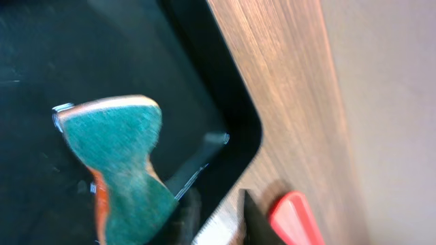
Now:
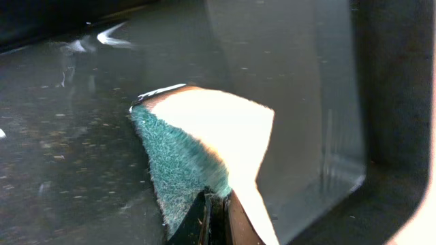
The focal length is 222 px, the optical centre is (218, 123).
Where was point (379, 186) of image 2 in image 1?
[236, 139]
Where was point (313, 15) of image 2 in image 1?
[120, 13]
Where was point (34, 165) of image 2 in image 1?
out of view
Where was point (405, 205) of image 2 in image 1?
[250, 147]
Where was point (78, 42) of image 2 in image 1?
out of view
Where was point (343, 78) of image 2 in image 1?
[173, 60]
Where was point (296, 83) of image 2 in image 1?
[123, 73]
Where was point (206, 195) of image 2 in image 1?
on the gripper
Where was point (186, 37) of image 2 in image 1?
out of view
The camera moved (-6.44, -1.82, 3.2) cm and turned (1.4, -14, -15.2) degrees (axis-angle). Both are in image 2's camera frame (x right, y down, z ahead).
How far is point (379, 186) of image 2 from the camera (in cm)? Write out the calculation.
In image 1: (236, 139)
Lens distortion: small
Corrected for the turn = (236, 139) rotated by (-1.4, 14, 15.2) degrees = (286, 157)
Disparity in x = 286 - 379 = -93 px
Pixels from centre = 286 - 218 = 68 px
Depth = (focal length * move right - pixels from centre * move ahead) / disparity = (222 * (-6.44) - 68 * 3.2) / (-93) = (-1429.68 - 217.6) / (-93) = -1647.28 / (-93) = 17.7 cm
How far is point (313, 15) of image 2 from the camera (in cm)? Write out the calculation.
In image 1: (120, 13)
Lens distortion: small
Corrected for the turn = (120, 13) rotated by (-1.4, 14, 15.2) degrees = (208, 12)
Disparity in x = 208 - 313 = -105 px
Pixels from centre = 208 - 218 = -10 px
Depth = (focal length * move right - pixels from centre * move ahead) / disparity = (222 * (-6.44) - (-10) * 3.2) / (-105) = (-1429.68 - (-32)) / (-105) = -1397.68 / (-105) = 13.3 cm
